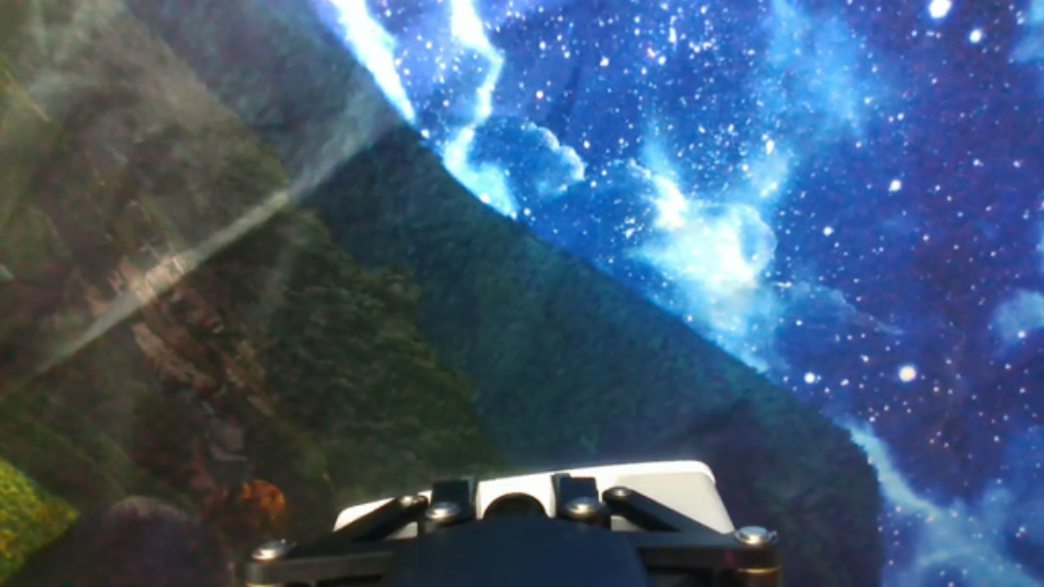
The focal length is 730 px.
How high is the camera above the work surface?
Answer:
approx. 28.0 cm
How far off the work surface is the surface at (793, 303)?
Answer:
approx. 0.0 cm
